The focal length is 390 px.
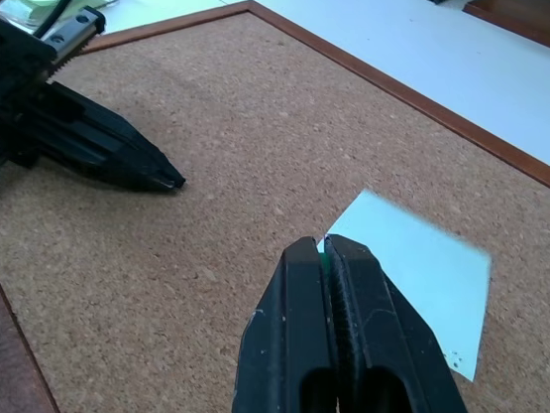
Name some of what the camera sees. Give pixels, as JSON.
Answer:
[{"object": "green pushpin", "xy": [323, 259]}]

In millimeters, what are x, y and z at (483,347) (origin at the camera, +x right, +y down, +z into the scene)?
(84, 57, 153)

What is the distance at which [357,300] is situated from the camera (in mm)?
68

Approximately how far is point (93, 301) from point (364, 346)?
0.13 meters

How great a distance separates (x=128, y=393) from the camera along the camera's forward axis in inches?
5.30

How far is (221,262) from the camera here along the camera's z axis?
0.17 m

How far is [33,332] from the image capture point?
14.8 cm

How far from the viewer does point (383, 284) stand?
2.81 inches

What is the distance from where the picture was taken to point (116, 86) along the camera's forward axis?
263mm

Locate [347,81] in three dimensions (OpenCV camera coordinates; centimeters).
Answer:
(5.4, -9.2, 28.8)

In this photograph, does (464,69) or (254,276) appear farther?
(464,69)

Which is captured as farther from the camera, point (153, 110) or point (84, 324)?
point (153, 110)

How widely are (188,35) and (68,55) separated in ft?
0.49

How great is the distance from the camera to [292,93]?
0.27 metres

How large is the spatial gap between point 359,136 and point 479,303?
0.403 ft

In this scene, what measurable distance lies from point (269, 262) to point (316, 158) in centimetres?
7.9

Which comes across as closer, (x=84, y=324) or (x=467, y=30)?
(x=84, y=324)

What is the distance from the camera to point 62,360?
0.14m
